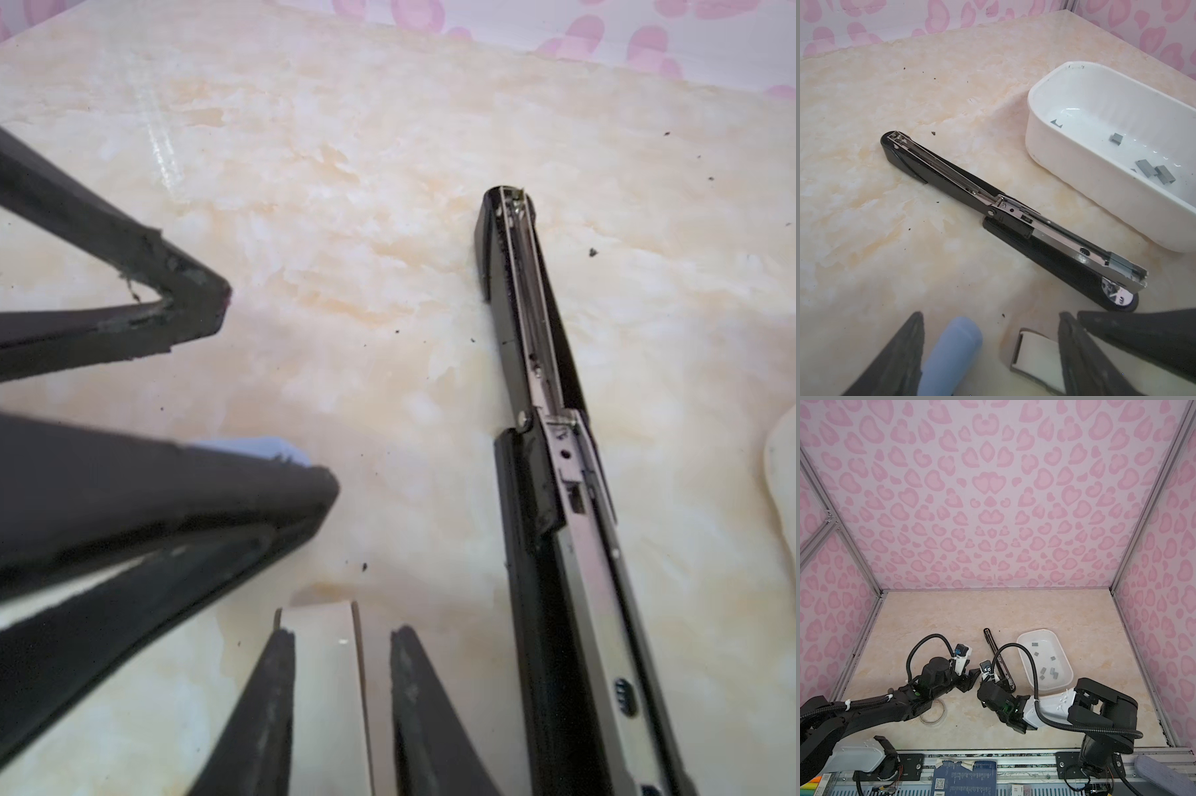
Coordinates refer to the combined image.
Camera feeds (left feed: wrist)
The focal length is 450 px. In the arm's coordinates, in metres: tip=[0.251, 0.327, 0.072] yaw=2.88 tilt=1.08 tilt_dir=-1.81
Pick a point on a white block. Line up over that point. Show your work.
White block: at (324, 688)
Going straight down, the gripper lands at: (338, 669)
Error right in the image: about -0.004 m
Error up in the image: about -0.004 m
Image right, in the arm's axes = (cos(yaw), sin(yaw)) = (cos(2.88), sin(2.88)) = (-0.966, 0.259)
Image up, in the arm's axes = (-sin(yaw), cos(yaw)) = (-0.259, -0.966)
Move = error right * image right + error up * image up = -0.004 * (-0.966, 0.259) + (-0.004) * (-0.259, -0.966) = (0.005, 0.003) m
Goal = tip + move = (0.251, 0.327) + (0.005, 0.003) = (0.256, 0.330) m
Length of the move = sqrt(0.005^2 + 0.003^2) = 0.006 m
Lined up to begin with (within 0.02 m)? 0.006 < 0.02, so yes
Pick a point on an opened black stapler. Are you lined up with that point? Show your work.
Opened black stapler: at (576, 496)
Going straight down, the gripper lands at: (338, 669)
Error right in the image: about 0.081 m
Error up in the image: about 0.049 m
Image right, in the arm's axes = (cos(yaw), sin(yaw)) = (cos(2.88), sin(2.88)) = (-0.966, 0.259)
Image up, in the arm's axes = (-sin(yaw), cos(yaw)) = (-0.259, -0.966)
Move = error right * image right + error up * image up = 0.081 * (-0.966, 0.259) + 0.049 * (-0.259, -0.966) = (-0.091, -0.026) m
Goal = tip + move = (0.251, 0.327) + (-0.091, -0.026) = (0.160, 0.301) m
Length of the move = sqrt((-0.091)^2 + (-0.026)^2) = 0.095 m
Lined up (within 0.02 m)? 0.095 >= 0.02, so no
